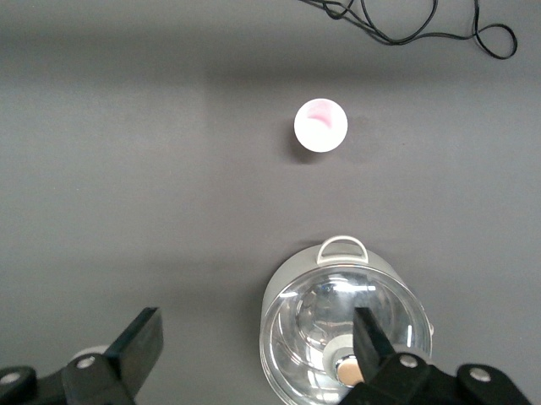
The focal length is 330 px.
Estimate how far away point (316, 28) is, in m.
0.54
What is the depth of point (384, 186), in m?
0.56
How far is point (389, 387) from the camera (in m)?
0.09
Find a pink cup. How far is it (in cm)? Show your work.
Location: (320, 126)
Edge pixels: (320, 99), (320, 152)
Apparent size = 152 − 99 = 53 px
True size ≈ 7.8 cm
Depth = focal length × true size / apparent size = 330 × 7.8 / 53 = 48.6 cm
